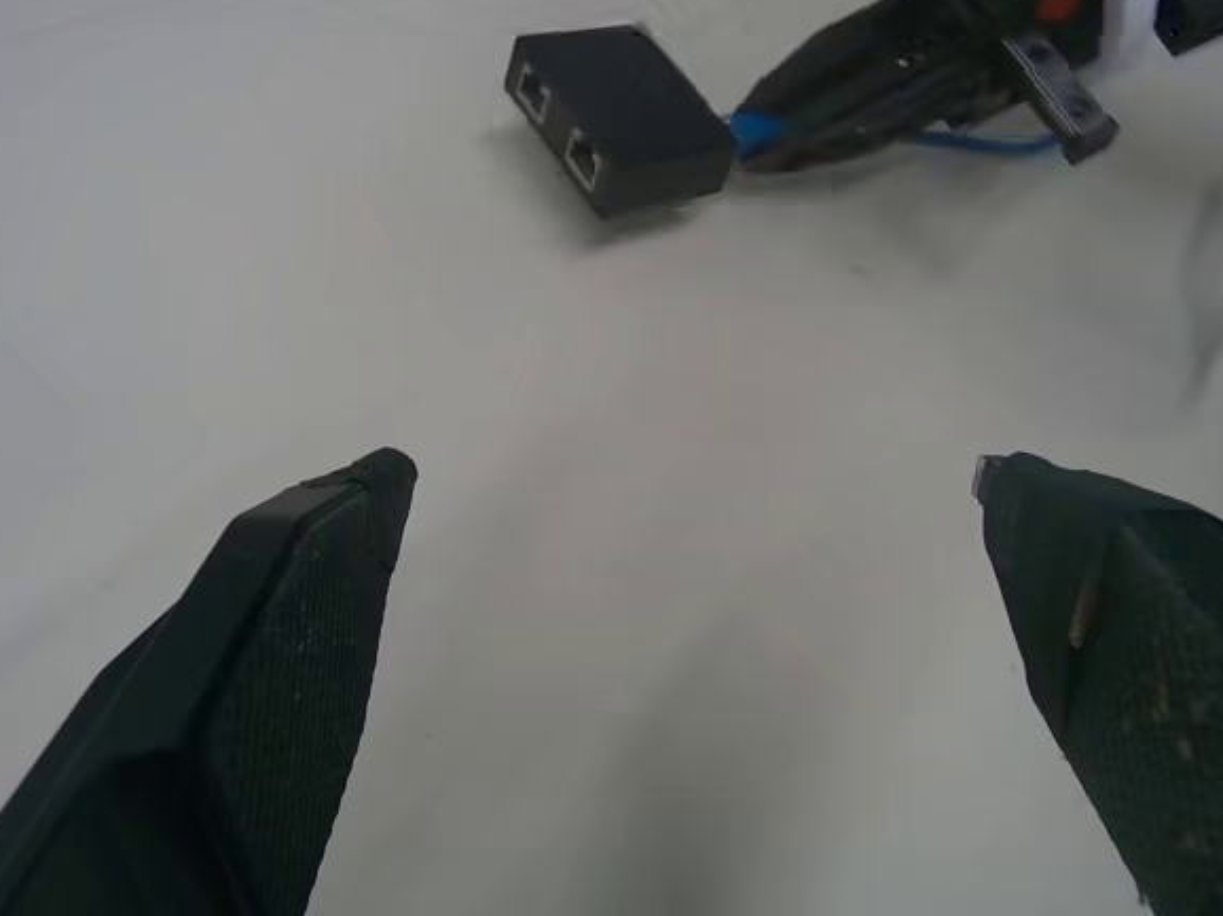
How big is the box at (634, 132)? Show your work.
Physical span ≈ 6.3 cm
Endpoints: (561, 32), (683, 200)
Span in pixels = √((683 - 561)² + (200 - 32)²) = 208 px
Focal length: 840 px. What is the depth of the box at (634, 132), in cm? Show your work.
Depth = focal length · physical span / span in pixels = 840 · 6.3 / 208 = 25.4 cm
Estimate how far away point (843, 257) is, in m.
0.258
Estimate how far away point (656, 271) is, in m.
0.238
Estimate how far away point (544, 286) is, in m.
0.225
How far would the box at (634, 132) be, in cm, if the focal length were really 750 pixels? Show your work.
Depth = focal length · physical span / span in pixels = 750 · 6.3 / 208 = 22.7 cm
